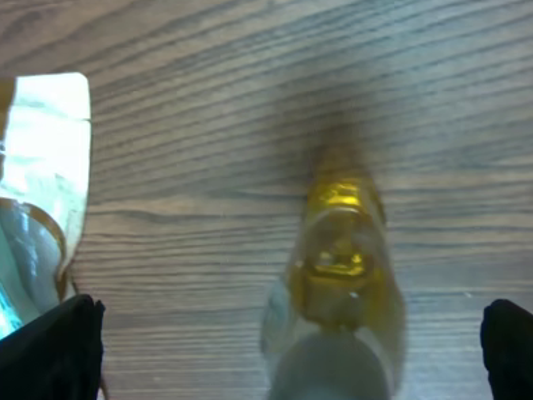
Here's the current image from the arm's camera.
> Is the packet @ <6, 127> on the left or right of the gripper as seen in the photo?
Easy: left.
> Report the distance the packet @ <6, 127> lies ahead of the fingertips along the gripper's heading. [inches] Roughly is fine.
Around 6 in to go.
